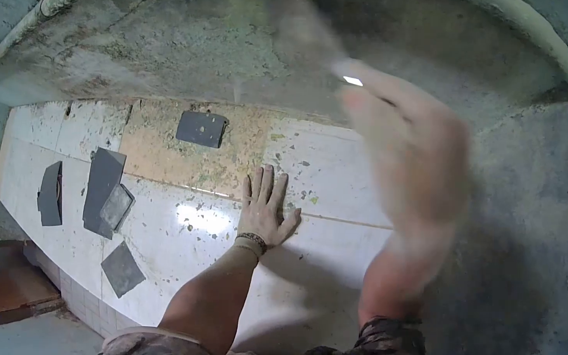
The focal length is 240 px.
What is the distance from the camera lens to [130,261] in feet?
1.623

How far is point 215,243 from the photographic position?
18.93 inches

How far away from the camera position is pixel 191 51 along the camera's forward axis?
11.80 inches

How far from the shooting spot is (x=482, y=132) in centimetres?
29.9

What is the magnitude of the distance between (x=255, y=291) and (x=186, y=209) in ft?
0.769

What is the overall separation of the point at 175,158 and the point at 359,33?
0.462 metres

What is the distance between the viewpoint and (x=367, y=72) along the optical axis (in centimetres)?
14.0

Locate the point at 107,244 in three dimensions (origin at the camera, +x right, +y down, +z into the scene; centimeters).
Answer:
(-48.3, 18.8, 50.7)

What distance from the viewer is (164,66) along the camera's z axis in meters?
0.351

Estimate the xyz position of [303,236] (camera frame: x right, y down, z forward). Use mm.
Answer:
(39, 118, 469)

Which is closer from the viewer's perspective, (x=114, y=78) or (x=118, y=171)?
(x=114, y=78)

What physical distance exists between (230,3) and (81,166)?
69.0cm

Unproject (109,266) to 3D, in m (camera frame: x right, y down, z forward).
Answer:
(-0.478, 0.251, 0.498)

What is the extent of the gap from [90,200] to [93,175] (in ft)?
0.246

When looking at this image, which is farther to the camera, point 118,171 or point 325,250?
point 118,171

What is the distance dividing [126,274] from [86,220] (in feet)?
0.722

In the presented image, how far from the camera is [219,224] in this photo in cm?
48.6

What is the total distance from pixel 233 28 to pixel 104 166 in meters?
0.552

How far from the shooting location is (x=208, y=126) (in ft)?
1.642

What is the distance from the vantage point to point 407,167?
0.116 meters
